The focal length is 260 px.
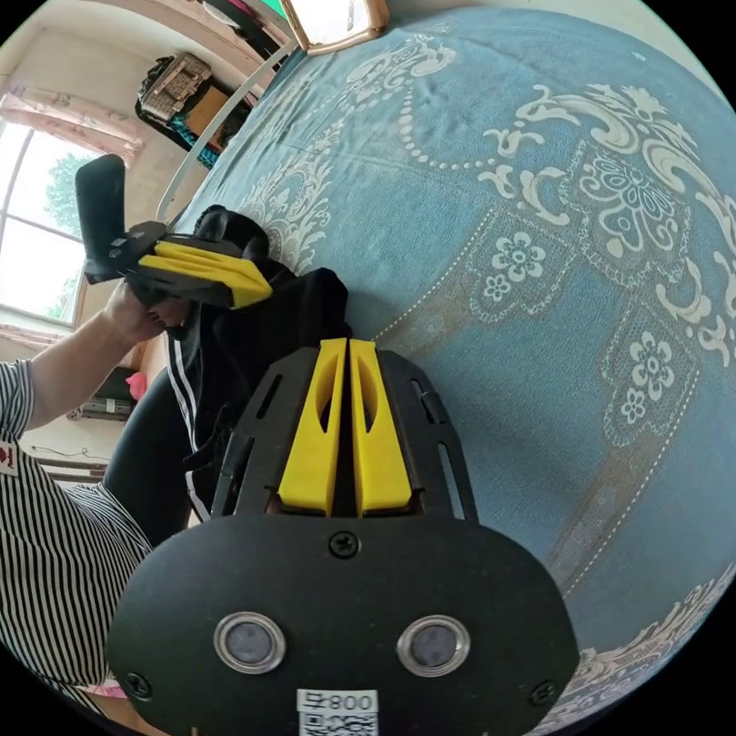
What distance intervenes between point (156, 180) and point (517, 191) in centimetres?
276.6

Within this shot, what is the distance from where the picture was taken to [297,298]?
0.586ft

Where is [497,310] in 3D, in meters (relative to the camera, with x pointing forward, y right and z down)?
(0.136, 0.075, -0.032)

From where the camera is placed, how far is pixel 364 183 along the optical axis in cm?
20.4

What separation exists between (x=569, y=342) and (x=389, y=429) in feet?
0.366

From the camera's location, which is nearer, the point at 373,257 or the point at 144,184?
the point at 373,257

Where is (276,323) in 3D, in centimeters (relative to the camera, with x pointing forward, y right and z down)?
(18.4, -6.9, -3.3)

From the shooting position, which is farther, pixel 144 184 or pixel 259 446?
pixel 144 184

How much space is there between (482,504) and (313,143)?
16.91 inches

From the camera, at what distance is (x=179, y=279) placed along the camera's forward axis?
13.5cm

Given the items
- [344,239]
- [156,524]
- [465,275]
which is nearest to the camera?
[465,275]

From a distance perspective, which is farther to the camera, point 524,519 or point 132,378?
point 132,378

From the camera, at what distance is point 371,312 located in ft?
0.595

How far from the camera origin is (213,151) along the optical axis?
3.983ft

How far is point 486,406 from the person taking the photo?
13.4cm

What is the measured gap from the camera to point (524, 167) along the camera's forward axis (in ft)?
0.422

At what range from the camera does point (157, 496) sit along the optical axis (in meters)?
0.298

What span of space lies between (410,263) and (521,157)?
12.2 centimetres

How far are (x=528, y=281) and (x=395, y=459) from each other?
0.417ft

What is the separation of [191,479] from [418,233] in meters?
0.309

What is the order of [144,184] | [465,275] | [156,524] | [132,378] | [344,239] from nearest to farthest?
[465,275]
[344,239]
[156,524]
[144,184]
[132,378]

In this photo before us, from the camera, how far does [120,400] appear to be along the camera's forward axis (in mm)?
2166

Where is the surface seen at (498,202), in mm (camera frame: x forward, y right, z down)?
(139, 91, -109)
